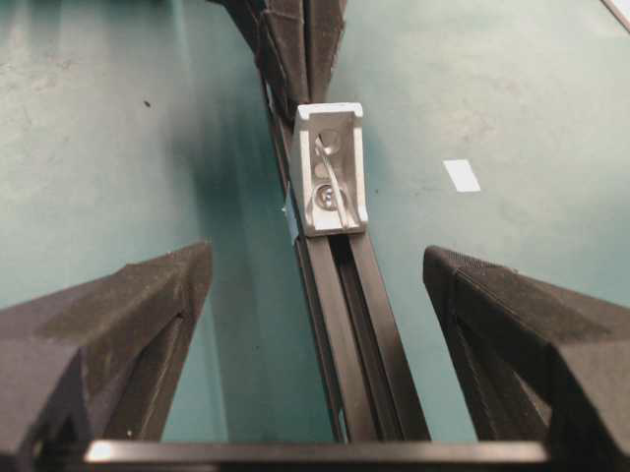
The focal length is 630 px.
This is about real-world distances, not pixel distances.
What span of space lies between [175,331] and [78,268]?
0.08 metres

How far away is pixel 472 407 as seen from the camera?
0.425 feet

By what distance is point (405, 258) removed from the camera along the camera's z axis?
23.0 centimetres

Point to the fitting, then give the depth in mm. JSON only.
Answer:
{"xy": [331, 167], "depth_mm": 196}

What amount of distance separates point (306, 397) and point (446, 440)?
44 mm

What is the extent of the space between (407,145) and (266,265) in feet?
0.29

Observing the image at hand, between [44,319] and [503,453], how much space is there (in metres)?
0.08

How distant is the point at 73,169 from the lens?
0.24m

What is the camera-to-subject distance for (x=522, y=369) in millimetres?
102

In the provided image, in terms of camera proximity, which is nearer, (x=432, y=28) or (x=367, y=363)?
(x=367, y=363)

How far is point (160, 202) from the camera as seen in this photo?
0.24m

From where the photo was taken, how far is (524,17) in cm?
34.3

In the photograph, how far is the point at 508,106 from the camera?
292mm

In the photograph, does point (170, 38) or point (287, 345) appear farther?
point (170, 38)

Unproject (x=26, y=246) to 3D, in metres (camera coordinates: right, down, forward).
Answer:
(-0.097, 0.005, 0.217)

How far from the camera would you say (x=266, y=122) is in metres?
0.27

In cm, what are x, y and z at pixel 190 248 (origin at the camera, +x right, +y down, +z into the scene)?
(-3.0, 0.4, 16.3)

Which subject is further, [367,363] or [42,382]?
[367,363]
